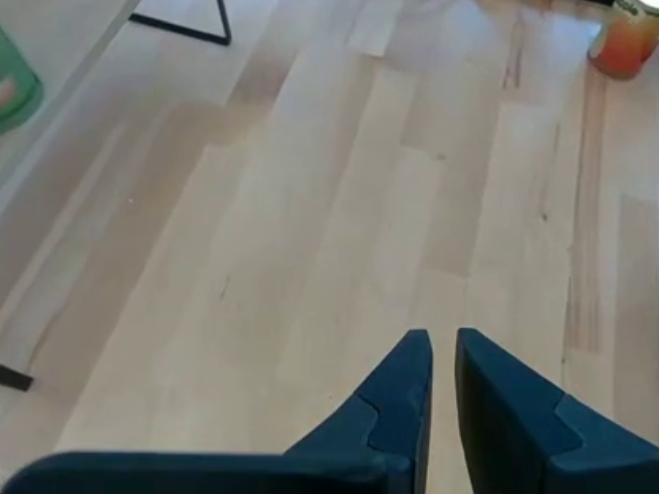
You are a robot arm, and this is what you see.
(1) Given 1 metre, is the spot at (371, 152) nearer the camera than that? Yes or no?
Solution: yes
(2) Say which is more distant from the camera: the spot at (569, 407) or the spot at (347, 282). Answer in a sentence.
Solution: It's the spot at (347, 282).
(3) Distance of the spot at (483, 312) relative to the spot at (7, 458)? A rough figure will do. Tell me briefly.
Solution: 0.39 metres
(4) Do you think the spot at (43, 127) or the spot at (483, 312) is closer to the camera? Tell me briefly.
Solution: The spot at (43, 127), I think.
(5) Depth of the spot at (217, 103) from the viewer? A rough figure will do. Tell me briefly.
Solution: 0.56 metres or so.
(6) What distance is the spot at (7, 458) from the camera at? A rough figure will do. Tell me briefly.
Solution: Around 0.40 metres.
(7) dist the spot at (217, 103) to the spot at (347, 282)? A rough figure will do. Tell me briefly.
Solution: Approximately 0.25 metres.
